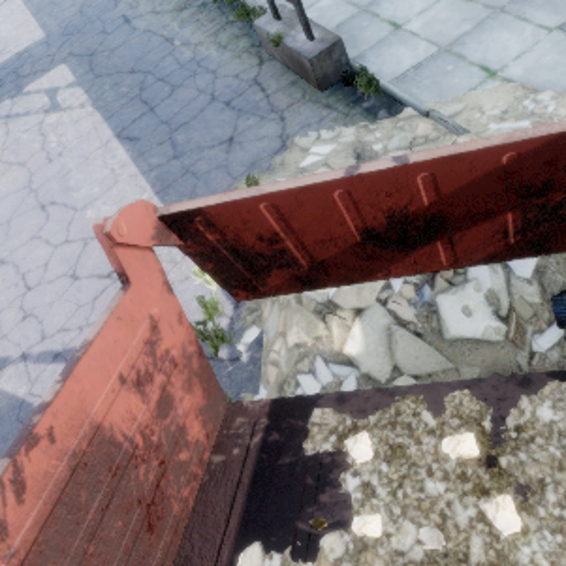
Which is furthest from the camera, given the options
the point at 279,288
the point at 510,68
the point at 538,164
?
the point at 510,68

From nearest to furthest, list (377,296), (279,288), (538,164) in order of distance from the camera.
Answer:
(538,164)
(279,288)
(377,296)

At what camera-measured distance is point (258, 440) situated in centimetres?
412

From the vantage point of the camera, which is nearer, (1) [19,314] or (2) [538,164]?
(2) [538,164]

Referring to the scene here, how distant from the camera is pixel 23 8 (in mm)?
15033

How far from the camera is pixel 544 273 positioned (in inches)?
202

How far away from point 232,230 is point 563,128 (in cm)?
206

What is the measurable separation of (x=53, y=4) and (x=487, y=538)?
1549 centimetres

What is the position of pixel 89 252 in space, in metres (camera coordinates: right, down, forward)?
(-2.70, -0.45, 8.44)

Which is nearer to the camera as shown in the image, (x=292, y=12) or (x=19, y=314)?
(x=19, y=314)

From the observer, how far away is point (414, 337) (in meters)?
5.14

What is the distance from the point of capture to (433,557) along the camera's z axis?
120 inches

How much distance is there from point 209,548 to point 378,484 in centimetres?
104

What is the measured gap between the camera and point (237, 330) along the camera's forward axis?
6.73m

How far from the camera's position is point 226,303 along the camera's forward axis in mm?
7007

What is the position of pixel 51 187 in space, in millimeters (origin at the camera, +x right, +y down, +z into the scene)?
(-3749, -1585, 9755)

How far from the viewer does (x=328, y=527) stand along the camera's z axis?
3423 mm

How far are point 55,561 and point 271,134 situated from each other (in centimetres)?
674

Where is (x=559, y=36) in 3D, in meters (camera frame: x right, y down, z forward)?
(3.54, -3.16, 7.47)

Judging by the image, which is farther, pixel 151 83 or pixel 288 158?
pixel 151 83

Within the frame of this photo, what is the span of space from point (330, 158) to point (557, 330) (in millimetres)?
3768

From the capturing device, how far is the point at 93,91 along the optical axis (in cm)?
1115

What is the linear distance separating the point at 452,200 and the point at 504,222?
1.58ft
